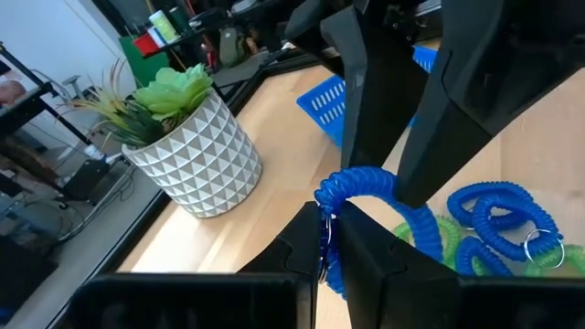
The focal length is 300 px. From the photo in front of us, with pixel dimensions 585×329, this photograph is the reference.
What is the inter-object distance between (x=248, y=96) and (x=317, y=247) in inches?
23.15

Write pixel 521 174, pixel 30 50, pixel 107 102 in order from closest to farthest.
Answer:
pixel 521 174 < pixel 107 102 < pixel 30 50

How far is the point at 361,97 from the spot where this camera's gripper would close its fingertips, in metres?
0.054

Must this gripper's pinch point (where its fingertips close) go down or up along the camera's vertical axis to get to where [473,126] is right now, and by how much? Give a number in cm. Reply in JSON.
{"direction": "up", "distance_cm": 3.3}

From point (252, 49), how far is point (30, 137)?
2553 millimetres

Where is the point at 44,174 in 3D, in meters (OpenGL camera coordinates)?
(-2.327, -0.061, -2.718)

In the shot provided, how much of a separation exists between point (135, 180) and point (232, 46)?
1.861m

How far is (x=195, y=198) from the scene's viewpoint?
364 millimetres

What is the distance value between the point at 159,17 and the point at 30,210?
1928mm

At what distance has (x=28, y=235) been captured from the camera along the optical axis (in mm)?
2268

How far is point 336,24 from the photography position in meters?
0.135

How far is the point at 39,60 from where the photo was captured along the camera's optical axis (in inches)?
132.47

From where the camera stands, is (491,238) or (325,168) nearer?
(491,238)

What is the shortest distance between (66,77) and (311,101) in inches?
170.27

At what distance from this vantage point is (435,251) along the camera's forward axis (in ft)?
0.358

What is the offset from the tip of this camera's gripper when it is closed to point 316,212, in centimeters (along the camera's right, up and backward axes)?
(-0.3, 0.5, 1.4)

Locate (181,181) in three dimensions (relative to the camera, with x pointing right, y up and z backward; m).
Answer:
(-0.133, -0.016, -0.345)

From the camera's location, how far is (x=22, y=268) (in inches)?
80.41

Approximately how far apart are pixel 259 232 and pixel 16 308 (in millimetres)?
2620

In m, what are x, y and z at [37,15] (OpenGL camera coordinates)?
(-2.820, 1.657, -3.210)

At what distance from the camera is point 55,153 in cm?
326.0

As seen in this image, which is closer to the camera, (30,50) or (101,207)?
(101,207)

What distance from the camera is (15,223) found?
7.393 ft

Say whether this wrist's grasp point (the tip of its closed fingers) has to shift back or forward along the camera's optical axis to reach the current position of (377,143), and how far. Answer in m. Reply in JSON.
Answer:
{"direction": "forward", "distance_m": 0.021}

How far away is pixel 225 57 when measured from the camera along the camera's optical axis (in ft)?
11.533

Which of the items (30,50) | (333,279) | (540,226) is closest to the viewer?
(333,279)
